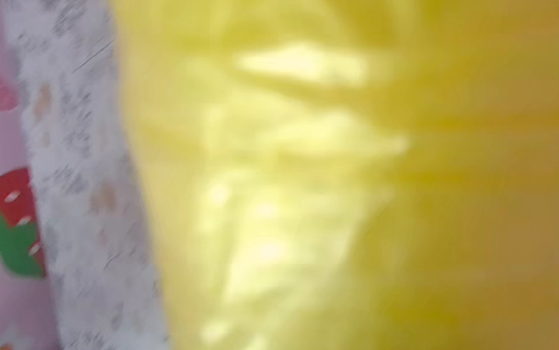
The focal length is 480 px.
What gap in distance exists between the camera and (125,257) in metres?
0.574

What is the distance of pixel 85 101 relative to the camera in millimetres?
597

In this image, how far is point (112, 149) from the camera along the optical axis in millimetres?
562

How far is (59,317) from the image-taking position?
30.62 inches

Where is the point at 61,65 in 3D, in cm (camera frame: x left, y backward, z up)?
(25.2, -63.1, 12.2)

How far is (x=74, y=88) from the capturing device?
0.614 metres

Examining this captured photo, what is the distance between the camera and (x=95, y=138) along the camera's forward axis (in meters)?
0.590

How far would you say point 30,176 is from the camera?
0.834 meters

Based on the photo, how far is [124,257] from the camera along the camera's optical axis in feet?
1.894

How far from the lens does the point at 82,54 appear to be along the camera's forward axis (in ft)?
1.916

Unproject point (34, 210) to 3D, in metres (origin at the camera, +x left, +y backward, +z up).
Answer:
(0.374, -0.835, -0.053)
